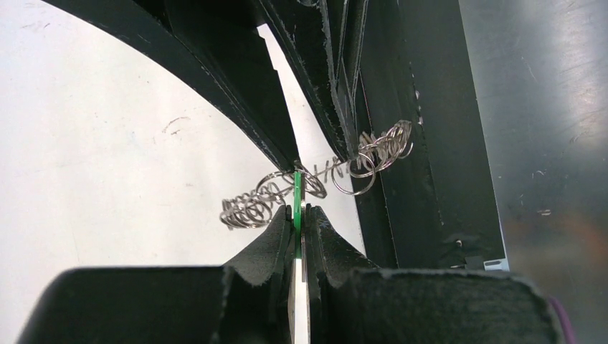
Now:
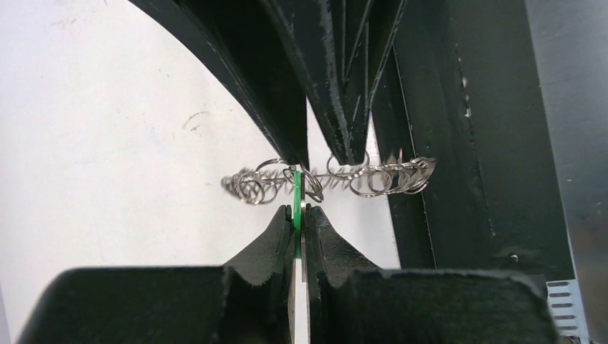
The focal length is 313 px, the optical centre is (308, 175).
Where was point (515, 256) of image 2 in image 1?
[459, 242]
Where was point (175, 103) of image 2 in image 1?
[155, 108]
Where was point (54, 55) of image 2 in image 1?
[25, 58]
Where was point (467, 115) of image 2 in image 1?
[420, 122]
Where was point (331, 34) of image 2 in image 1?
moved
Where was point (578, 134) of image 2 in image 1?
[506, 139]
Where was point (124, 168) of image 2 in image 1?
[103, 170]
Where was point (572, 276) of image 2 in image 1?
[503, 256]
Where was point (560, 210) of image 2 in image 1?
[493, 202]
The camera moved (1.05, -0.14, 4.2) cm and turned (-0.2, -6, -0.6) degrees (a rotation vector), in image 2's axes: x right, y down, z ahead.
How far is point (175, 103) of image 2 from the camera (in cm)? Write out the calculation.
Match in image 1: (155, 108)
Lens distortion: small
With the camera's turn undone = (155, 108) rotated by (0.2, 6, 0.6) degrees = (194, 108)
Shift in x = 194 − 175 = 19 px
Pixels from centre = 194 − 308 = -114 px
Depth = (focal length × move right − pixels from centre × move ahead) / shift = (313 × 1.05 − (-114) × 4.2) / 19 = (328.65 − (-478.8)) / 19 = 807.45 / 19 = 42.5 cm
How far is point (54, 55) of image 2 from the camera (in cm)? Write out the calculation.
Match in image 1: (25, 58)
Lens distortion: small
With the camera's turn undone = (25, 58) rotated by (0.2, 6, 0.6) degrees = (80, 64)
Shift in x = 80 − 54 = 26 px
Pixels from centre = 80 − 308 = -228 px
Depth = (focal length × move right − pixels from centre × move ahead) / shift = (313 × 1.05 − (-228) × 4.2) / 26 = (328.65 − (-957.6)) / 26 = 1286.25 / 26 = 49.5 cm
